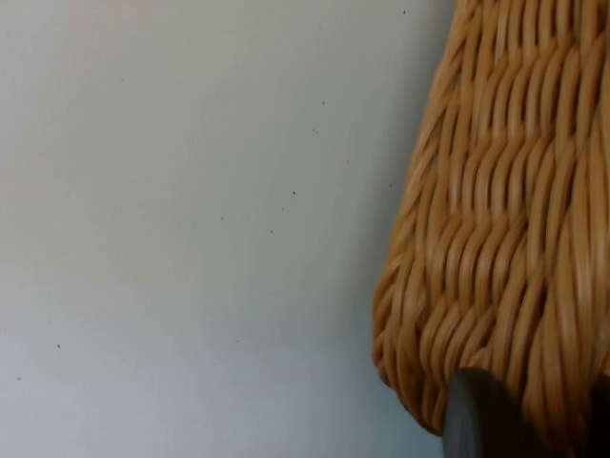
estimated depth of the spot at pixel x=173, y=260 ... 8 in.
dist the spot at pixel x=24, y=123 to the spot at pixel x=257, y=270 ... 4 in.
depth at the spot at pixel x=83, y=307 ... 7 in.
the spot at pixel x=24, y=123 distance from lens ... 7 in.
larger camera distance the spot at pixel x=257, y=270 or the spot at pixel x=138, y=324 ... The spot at pixel x=257, y=270.
more distant of the spot at pixel x=25, y=390 / the spot at pixel x=254, y=377 ... The spot at pixel x=254, y=377.
the spot at pixel x=83, y=307 / the spot at pixel x=254, y=377 distance ... 3 in.
